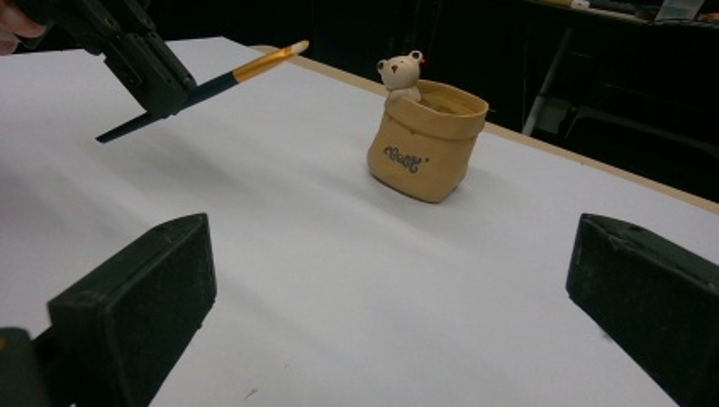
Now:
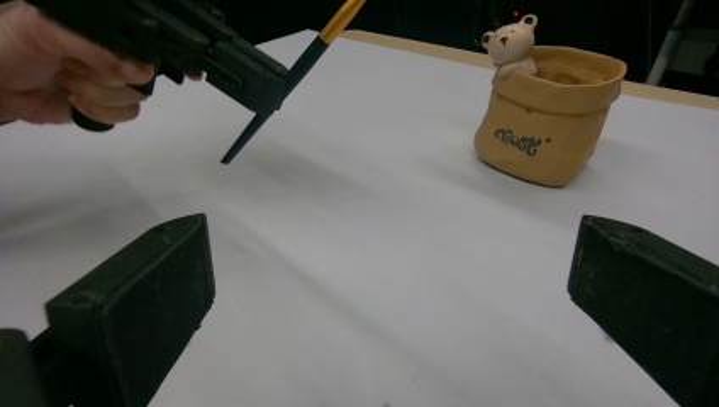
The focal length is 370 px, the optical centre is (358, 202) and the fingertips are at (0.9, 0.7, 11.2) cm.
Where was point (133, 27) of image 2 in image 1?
out of view
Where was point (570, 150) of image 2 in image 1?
[444, 170]
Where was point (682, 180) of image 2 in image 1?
[527, 205]
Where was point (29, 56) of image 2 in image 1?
out of view
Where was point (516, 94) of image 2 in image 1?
[402, 116]
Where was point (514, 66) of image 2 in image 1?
[402, 92]
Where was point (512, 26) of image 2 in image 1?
[402, 58]
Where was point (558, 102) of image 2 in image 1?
[435, 127]
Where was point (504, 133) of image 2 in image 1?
[392, 150]
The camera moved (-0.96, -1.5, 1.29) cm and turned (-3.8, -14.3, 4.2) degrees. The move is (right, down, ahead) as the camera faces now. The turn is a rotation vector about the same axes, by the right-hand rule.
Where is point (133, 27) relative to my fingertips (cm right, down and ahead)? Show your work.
Same point in image 1: out of view, so can't triangulate
Depth ~ 16.6 cm
Right of the camera = (x - centre x) * depth / focal length = (133 - 358) * 16.6 / 370 = -10.1 cm
Down from the camera = (y - centre y) * depth / focal length = (27 - 202) * 16.6 / 370 = -7.9 cm
Offset = (right, down, depth) - fingertips = (-10.1, -7.9, 16.6) - (0.9, 0.7, 11.2) = (-11.0, -8.6, 5.4) cm
Is that point where the fingertips would close? no
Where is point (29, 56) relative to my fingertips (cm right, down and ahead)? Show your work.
Same point in image 1: out of view, so can't triangulate
Depth ~ 18.2 cm
Right of the camera = (x - centre x) * depth / focal length = (29 - 358) * 18.2 / 370 = -16.2 cm
Down from the camera = (y - centre y) * depth / focal length = (56 - 202) * 18.2 / 370 = -7.2 cm
Offset = (right, down, depth) - fingertips = (-16.2, -7.2, 18.2) - (0.9, 0.7, 11.2) = (-17.1, -7.9, 7.0) cm
Is that point where the fingertips would close? no
